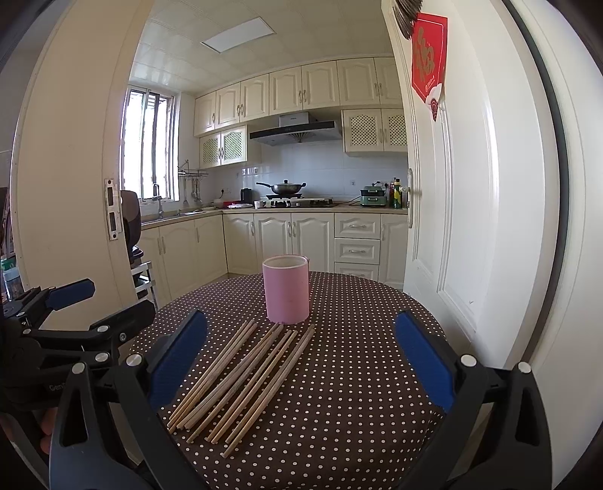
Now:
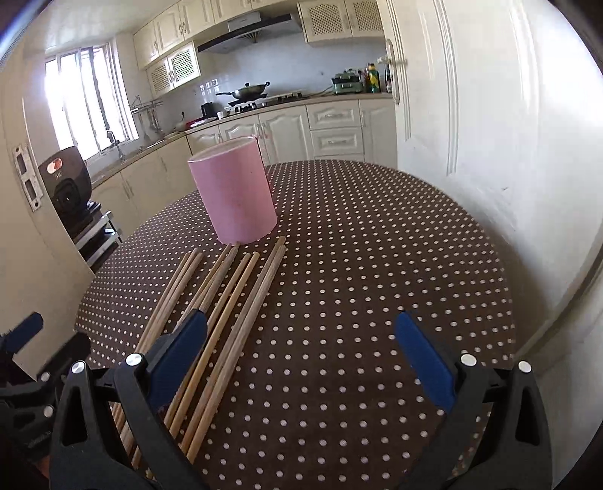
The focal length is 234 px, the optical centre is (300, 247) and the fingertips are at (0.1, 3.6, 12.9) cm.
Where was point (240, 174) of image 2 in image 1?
[295, 282]
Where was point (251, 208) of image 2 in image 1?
[297, 304]
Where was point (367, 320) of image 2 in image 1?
[367, 384]
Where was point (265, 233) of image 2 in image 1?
[301, 320]
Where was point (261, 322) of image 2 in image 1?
[295, 372]
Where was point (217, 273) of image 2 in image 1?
[268, 339]
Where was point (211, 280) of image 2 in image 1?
[264, 343]
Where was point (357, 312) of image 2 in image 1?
[361, 378]
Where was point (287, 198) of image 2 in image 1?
[317, 300]
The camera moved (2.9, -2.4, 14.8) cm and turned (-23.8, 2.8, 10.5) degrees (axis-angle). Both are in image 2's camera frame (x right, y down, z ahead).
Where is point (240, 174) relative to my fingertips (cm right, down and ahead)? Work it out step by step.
Same point in image 1: (295, 282)
Lens distortion: too large to triangulate
Depth ≈ 21.6 cm
Right of the camera ≈ -5.9 cm
Down from the camera ≈ -7.1 cm
From the fingertips = (right, down, depth) - fingertips = (-5.9, -7.1, 21.6) - (0.1, 3.6, 12.9) = (-6.0, -10.7, 8.7) cm
Between the fingers? no
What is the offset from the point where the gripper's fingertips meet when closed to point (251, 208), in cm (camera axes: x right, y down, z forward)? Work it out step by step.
Same point in image 1: (297, 304)
Lens distortion: small
Without the rotation = (297, 304) rotated by (23.8, -2.8, -10.5) degrees = (287, 206)
Shift in x = 287 - 251 = 36 px
Pixels from centre = 287 - 300 = -13 px
Depth = (focal length · move right - pixels from centre · move ahead) / shift = (234 · 2.9 - (-13) · 14.8) / 36 = (678.6 - (-192.4)) / 36 = 871 / 36 = 24.2 cm
Right of the camera = (x - centre x) · depth / focal length = (251 - 300) · 24.2 / 234 = -5.1 cm
Down from the camera = (y - centre y) · depth / focal length = (208 - 247) · 24.2 / 234 = -4.0 cm
From the fingertips = (right, down, depth) - fingertips = (-5.1, -4.0, 24.2) - (0.1, 3.6, 12.9) = (-5.2, -7.6, 11.3) cm
Between the fingers? no
